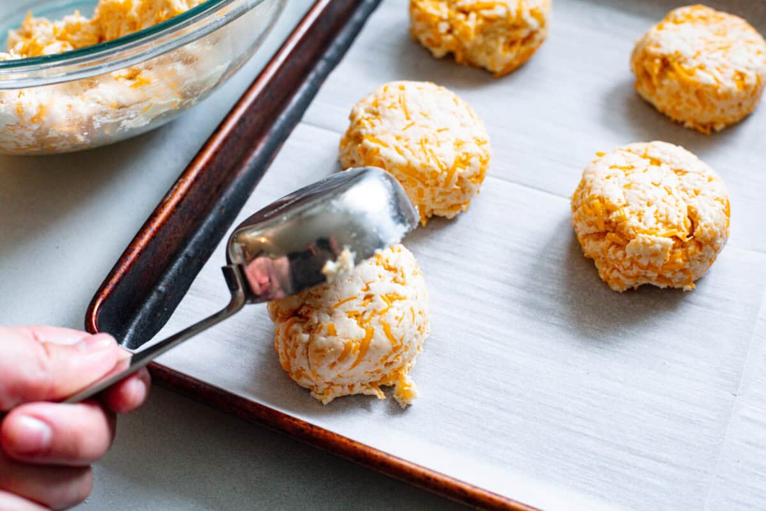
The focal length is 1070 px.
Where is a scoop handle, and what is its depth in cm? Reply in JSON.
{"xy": [168, 342], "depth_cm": 36.2}
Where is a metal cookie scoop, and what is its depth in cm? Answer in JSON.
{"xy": [294, 246], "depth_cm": 38.2}
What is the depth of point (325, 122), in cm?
52.7
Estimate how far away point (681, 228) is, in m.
0.45
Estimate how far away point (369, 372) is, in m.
0.42
